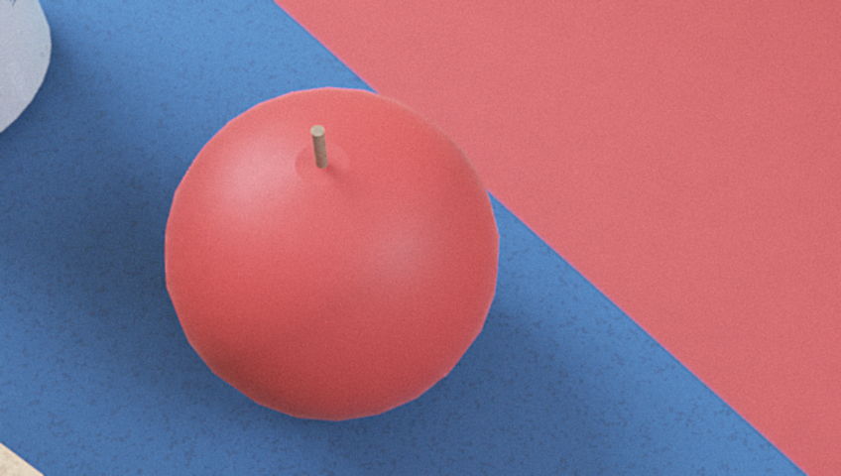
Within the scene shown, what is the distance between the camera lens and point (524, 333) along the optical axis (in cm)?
25.5

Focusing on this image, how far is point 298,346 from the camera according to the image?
0.650 feet

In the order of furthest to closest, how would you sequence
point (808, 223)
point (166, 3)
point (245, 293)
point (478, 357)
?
1. point (808, 223)
2. point (166, 3)
3. point (478, 357)
4. point (245, 293)

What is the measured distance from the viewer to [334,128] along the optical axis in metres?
0.21

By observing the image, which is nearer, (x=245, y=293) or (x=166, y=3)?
(x=245, y=293)

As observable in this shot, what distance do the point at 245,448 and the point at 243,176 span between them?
7.1 centimetres

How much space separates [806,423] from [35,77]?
1.08 metres

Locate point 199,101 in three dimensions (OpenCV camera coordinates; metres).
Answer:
(-0.062, -0.038, 0.294)

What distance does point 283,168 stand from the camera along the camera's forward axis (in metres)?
0.20

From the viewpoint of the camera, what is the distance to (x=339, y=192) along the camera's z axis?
19.8 cm

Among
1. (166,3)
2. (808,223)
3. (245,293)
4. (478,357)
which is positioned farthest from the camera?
(808,223)

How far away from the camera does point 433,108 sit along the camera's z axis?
1.42 metres

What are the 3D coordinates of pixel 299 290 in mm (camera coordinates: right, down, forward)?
(-22, 10, 195)

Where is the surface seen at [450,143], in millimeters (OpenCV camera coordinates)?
(6, -20, 219)

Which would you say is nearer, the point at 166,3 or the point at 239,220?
the point at 239,220

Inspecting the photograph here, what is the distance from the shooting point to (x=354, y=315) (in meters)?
0.20

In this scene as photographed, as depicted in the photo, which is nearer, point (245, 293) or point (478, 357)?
point (245, 293)

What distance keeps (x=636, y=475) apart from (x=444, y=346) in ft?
0.20

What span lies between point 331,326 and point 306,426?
5.5cm

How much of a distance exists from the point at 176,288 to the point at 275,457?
0.05m

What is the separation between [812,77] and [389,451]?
4.456ft

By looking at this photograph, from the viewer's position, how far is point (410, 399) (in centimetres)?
22.2

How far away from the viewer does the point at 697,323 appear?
125.0cm
